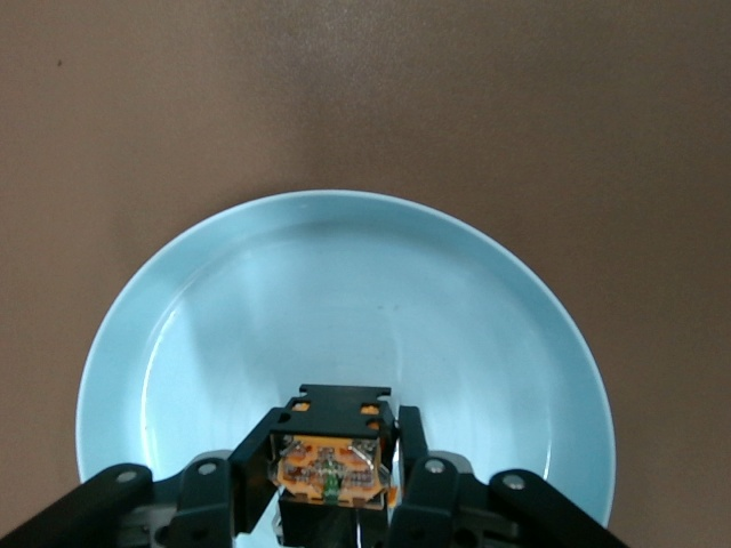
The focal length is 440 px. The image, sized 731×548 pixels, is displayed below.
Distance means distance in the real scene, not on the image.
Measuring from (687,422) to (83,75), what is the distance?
10.02 inches

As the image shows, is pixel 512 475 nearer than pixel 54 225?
Yes

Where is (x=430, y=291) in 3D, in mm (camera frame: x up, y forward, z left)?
(-4, 154, -21)

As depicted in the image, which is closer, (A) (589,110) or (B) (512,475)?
(B) (512,475)

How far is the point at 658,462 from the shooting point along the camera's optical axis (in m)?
0.161

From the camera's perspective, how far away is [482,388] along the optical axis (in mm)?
158

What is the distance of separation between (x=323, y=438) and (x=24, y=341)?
0.455 feet

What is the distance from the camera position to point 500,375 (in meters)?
0.156

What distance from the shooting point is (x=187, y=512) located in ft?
0.299

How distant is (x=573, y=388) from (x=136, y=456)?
16.2 centimetres

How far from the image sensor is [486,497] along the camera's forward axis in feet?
0.363

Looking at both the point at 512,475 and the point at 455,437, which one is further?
the point at 455,437

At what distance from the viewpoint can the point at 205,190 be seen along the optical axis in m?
0.164

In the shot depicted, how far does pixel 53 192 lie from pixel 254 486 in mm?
137

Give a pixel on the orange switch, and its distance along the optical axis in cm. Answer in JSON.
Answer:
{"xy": [330, 456], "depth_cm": 12.4}

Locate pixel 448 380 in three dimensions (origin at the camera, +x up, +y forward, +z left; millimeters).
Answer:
(-36, 159, -28)

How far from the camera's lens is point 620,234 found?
153 millimetres

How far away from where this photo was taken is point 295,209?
0.146 meters
